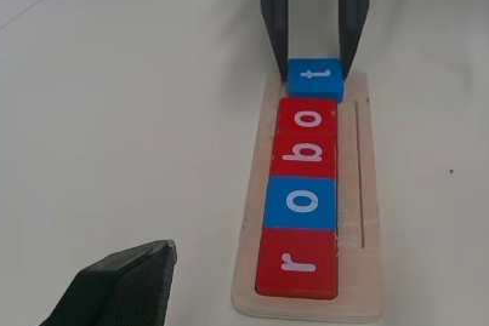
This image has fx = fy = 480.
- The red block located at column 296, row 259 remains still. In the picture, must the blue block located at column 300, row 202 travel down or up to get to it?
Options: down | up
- down
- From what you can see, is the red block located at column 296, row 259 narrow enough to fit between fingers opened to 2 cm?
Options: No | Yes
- No
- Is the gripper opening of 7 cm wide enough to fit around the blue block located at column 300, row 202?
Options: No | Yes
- Yes
